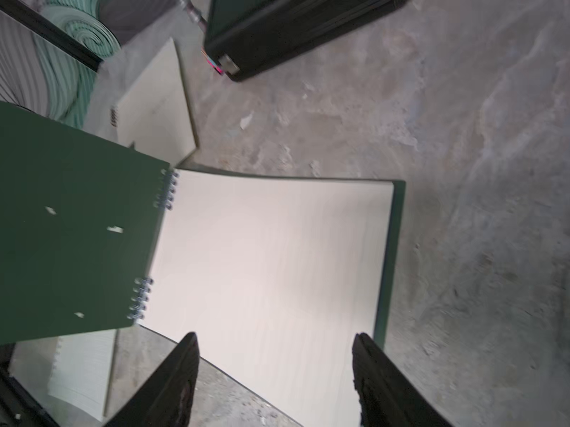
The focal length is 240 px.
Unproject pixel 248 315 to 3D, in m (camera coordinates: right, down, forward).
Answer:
(-0.035, 0.090, 0.227)

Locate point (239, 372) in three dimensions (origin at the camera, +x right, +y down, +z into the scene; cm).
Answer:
(-4.2, 13.4, 21.7)

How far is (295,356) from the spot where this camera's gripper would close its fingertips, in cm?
11.8

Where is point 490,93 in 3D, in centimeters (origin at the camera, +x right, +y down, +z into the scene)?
(14.6, -8.0, 18.0)

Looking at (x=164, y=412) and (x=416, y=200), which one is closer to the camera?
(x=164, y=412)

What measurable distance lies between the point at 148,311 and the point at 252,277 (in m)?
0.161

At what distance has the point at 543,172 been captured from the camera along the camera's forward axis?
0.512 feet

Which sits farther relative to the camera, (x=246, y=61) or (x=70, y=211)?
(x=246, y=61)

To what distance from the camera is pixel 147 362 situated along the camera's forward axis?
0.887ft

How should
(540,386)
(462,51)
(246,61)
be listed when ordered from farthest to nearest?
1. (246,61)
2. (462,51)
3. (540,386)

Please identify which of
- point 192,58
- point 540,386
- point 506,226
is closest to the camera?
point 540,386

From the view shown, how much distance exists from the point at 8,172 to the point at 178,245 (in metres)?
0.161

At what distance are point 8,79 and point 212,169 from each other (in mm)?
634

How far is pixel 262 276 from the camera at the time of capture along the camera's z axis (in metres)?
0.229

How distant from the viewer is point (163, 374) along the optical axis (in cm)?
7.0

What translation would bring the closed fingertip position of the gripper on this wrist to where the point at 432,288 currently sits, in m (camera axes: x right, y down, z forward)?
(0.102, -0.003, 0.070)

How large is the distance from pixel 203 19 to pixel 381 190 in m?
0.332

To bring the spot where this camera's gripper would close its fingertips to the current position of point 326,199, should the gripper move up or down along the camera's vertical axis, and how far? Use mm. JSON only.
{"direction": "up", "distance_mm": 61}

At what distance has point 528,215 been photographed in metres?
0.154

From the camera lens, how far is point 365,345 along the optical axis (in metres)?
0.088

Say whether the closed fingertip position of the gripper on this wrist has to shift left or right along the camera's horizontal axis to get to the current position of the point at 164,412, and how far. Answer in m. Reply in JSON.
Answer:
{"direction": "left", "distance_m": 0.030}

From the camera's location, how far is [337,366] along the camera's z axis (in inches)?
7.14

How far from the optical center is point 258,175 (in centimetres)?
26.1

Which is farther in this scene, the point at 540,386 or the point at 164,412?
the point at 540,386

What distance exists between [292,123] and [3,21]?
2.512ft

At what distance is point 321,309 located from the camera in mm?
196

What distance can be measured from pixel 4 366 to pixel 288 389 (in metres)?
0.633
